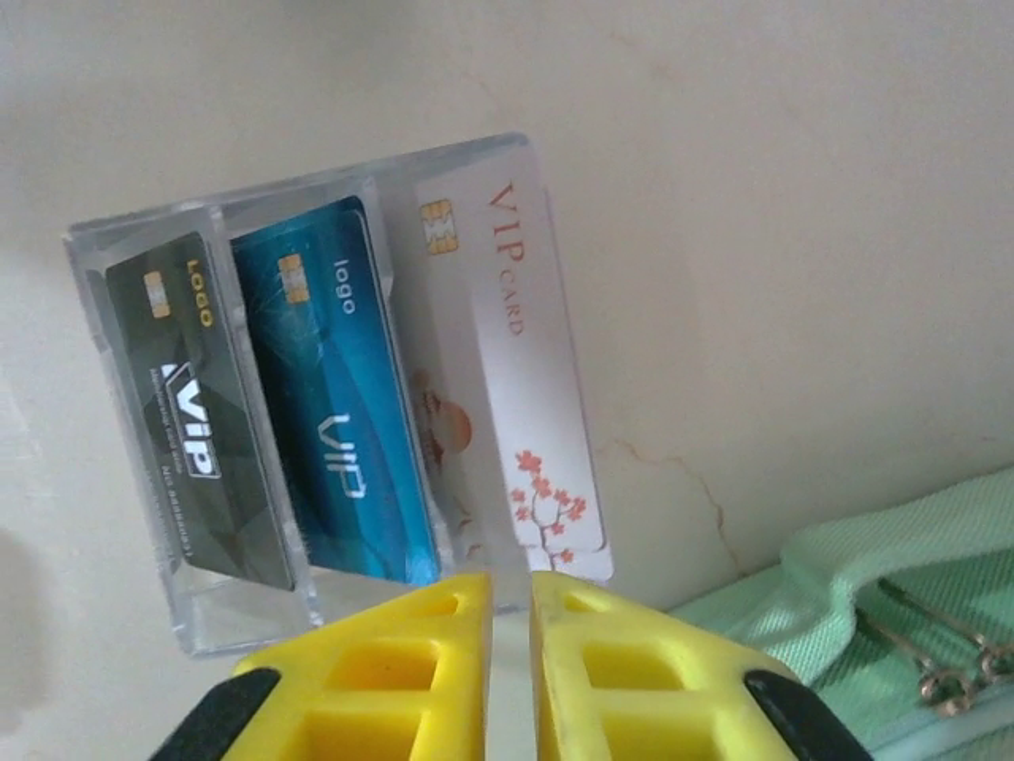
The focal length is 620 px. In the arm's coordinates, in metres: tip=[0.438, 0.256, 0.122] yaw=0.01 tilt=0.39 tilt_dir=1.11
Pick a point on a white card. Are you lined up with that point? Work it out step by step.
White card: pixel (531, 397)
Where the gripper would land: (470, 495)
Error right in the picture ~ 0.012 m
Error up in the picture ~ 0.025 m
Picture right, in the arm's axes = (cos(yaw), sin(yaw)) = (cos(0.01), sin(0.01)) = (1.000, 0.010)
Picture up, in the arm's axes = (-sin(yaw), cos(yaw)) = (-0.010, 1.000)
Move = error right * picture right + error up * picture up = 0.012 * (1.000, 0.010) + 0.025 * (-0.010, 1.000) = (0.012, 0.025) m
Goal = tip + move = (0.438, 0.256) + (0.012, 0.025) = (0.450, 0.281) m
Distance to move = sqrt(0.012**2 + 0.025**2) = 0.028 m
Lined up (within 0.02 m)? 0.028 >= 0.02, so no
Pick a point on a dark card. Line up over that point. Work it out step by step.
Dark card: pixel (182, 428)
Where the gripper would land: (470, 495)
Error right in the picture ~ -0.071 m
Error up in the picture ~ 0.014 m
Picture right, in the arm's axes = (cos(yaw), sin(yaw)) = (cos(0.01), sin(0.01)) = (1.000, 0.010)
Picture up, in the arm's axes = (-sin(yaw), cos(yaw)) = (-0.010, 1.000)
Move = error right * picture right + error up * picture up = -0.071 * (1.000, 0.010) + 0.014 * (-0.010, 1.000) = (-0.071, 0.013) m
Goal = tip + move = (0.438, 0.256) + (-0.071, 0.013) = (0.367, 0.269) m
Distance to move = sqrt((-0.071)**2 + 0.013**2) = 0.072 m
Lined up already (within 0.02 m)? 0.072 >= 0.02, so no
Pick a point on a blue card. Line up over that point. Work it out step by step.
Blue card: pixel (341, 413)
Where the gripper would land: (470, 495)
Error right in the picture ~ -0.030 m
Error up in the picture ~ 0.020 m
Picture right, in the arm's axes = (cos(yaw), sin(yaw)) = (cos(0.01), sin(0.01)) = (1.000, 0.010)
Picture up, in the arm's axes = (-sin(yaw), cos(yaw)) = (-0.010, 1.000)
Move = error right * picture right + error up * picture up = -0.030 * (1.000, 0.010) + 0.020 * (-0.010, 1.000) = (-0.030, 0.020) m
Goal = tip + move = (0.438, 0.256) + (-0.030, 0.020) = (0.408, 0.276) m
Distance to move = sqrt((-0.030)**2 + 0.020**2) = 0.036 m
Lined up already (within 0.02 m)? 0.036 >= 0.02, so no
